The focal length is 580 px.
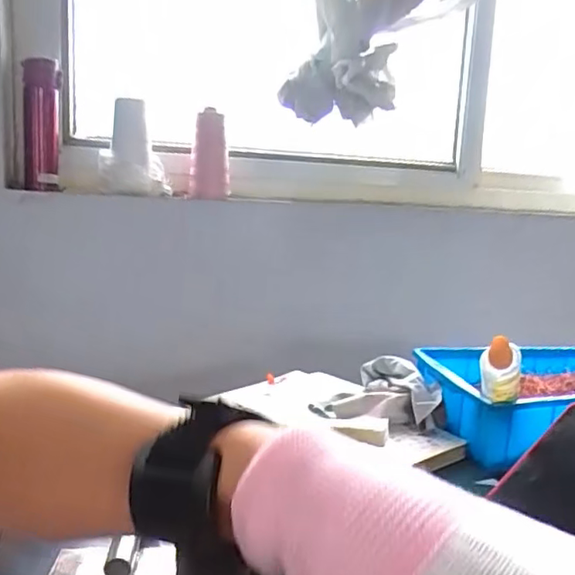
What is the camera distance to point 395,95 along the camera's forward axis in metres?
1.06

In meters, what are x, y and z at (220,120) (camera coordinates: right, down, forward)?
(-0.122, -0.303, 1.051)

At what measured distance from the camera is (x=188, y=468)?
0.18 m

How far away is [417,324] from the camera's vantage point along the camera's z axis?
1.46 meters

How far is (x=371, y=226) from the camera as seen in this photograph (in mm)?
1277

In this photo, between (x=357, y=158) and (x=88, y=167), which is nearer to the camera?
(x=88, y=167)

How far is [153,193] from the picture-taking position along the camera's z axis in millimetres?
1039

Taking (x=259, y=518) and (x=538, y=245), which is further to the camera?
(x=538, y=245)

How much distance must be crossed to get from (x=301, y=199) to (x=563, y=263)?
67.7cm

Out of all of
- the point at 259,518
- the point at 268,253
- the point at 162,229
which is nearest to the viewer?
the point at 259,518

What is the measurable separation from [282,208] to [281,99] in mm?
211

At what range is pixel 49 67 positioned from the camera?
3.086 ft

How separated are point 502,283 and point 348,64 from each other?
2.205 ft

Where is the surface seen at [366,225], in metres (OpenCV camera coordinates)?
(0.175, -0.137, 1.273)

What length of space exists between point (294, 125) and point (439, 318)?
2.061 ft

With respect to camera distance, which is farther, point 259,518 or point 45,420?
point 45,420

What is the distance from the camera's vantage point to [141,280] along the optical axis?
1.25 meters

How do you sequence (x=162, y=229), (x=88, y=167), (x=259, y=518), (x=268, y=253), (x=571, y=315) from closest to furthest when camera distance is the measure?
(x=259, y=518)
(x=88, y=167)
(x=162, y=229)
(x=268, y=253)
(x=571, y=315)

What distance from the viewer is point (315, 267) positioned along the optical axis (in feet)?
4.41

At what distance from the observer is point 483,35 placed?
1.43m

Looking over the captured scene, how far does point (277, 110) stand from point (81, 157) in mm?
374

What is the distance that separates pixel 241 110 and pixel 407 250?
530 mm

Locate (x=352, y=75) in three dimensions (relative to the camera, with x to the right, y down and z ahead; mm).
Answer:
(116, -382, 1038)
